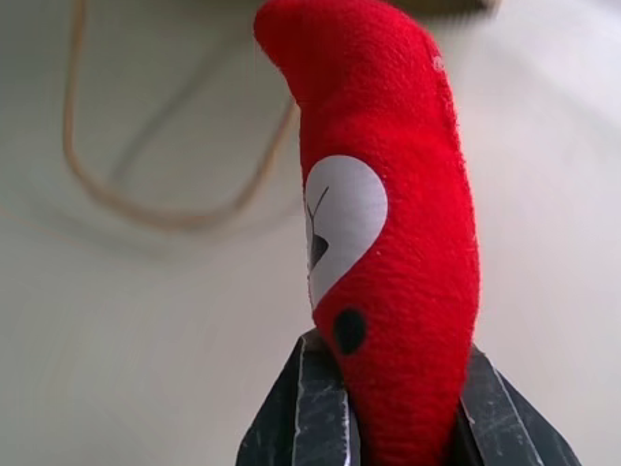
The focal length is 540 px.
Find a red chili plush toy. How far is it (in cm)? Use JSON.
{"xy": [393, 278], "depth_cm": 6.4}
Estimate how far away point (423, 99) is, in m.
0.08
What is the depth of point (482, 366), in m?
0.07
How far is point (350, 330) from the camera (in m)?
0.07
